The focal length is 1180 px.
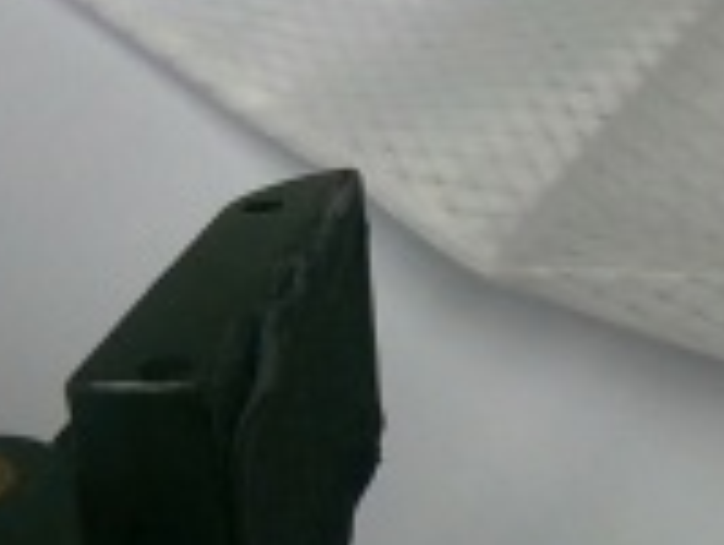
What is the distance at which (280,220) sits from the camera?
0.100 meters

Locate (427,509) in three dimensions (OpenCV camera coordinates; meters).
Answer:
(0.014, 0.047, 0.235)

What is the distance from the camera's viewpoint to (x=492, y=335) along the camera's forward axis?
0.250 metres

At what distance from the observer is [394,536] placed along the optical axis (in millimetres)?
233

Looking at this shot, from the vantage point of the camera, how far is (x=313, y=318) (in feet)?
0.298

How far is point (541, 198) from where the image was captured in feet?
0.850

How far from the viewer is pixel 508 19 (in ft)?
0.940

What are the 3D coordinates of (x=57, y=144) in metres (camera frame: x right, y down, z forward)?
(-0.065, -0.028, 0.286)

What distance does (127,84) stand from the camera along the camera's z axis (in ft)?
0.954

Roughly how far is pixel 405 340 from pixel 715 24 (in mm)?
91

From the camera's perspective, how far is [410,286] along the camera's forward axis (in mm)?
258

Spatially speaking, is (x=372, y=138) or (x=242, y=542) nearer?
(x=242, y=542)

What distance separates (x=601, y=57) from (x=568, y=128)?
0.88 inches

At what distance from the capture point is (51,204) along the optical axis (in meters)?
0.278

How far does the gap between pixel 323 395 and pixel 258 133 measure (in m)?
0.193

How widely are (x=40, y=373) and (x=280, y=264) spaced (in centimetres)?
17.8

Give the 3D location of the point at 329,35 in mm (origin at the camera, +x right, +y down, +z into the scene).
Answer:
(-6, -56, 290)

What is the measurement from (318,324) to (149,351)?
1.4 centimetres
